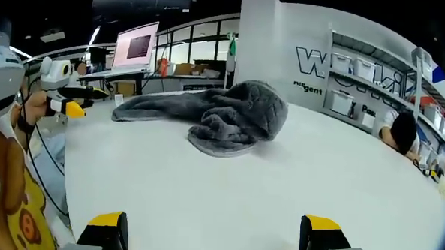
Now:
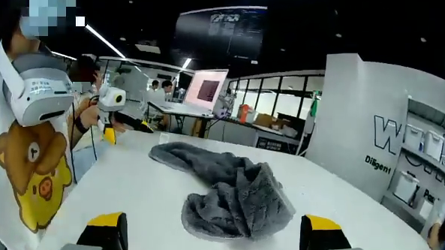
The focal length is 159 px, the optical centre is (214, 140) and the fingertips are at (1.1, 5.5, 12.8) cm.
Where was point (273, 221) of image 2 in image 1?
[281, 115]
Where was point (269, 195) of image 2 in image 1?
[271, 97]
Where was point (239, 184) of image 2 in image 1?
[231, 103]
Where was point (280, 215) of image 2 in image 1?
[283, 110]
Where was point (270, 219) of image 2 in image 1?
[279, 115]
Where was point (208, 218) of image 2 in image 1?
[225, 137]
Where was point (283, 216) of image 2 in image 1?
[285, 111]
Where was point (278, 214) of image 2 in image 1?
[282, 109]
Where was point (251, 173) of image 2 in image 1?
[237, 92]
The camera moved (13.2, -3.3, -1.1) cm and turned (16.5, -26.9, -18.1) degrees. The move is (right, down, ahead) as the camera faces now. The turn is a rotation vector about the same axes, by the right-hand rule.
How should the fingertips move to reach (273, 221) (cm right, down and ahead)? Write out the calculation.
Match in image 1: (281, 115)
Lens distortion: large, but it mostly cancels out here
Corrected for the turn = (281, 115) rotated by (-16.5, 26.9, 18.1) degrees = (403, 209)
Disparity in x = 403 - 273 = 130 px
Pixels from centre = 403 - 214 = 189 px
Depth = (focal length * move right - pixels from centre * move ahead) / disparity = (159 * 13.2 - 189 * (-1.1)) / 130 = (2098.8 - (-207.9)) / 130 = 2306.7 / 130 = 17.7 cm
Right of the camera ≈ 7.7 cm
Down from the camera ≈ 10.4 cm
Offset = (right, down, depth) - fingertips = (7.7, 10.4, 17.7) - (1.1, 5.5, 12.8) = (6.6, 4.9, 4.9) cm
Between the fingers? no
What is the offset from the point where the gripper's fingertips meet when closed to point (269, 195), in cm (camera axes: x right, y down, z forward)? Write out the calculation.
Match in image 1: (271, 97)
Lens distortion: small
Corrected for the turn = (271, 97) rotated by (-16.5, 26.9, 18.1) degrees = (386, 178)
Disparity in x = 386 - 269 = 117 px
Pixels from centre = 386 - 214 = 172 px
Depth = (focal length * move right - pixels from centre * move ahead) / disparity = (159 * 13.2 - 172 * (-1.1)) / 117 = (2098.8 - (-189.2)) / 117 = 2288 / 117 = 19.6 cm
Right of the camera ≈ 7.5 cm
Down from the camera ≈ 7.4 cm
Offset = (right, down, depth) - fingertips = (7.5, 7.4, 19.6) - (1.1, 5.5, 12.8) = (6.4, 1.9, 6.8) cm
Between the fingers? no
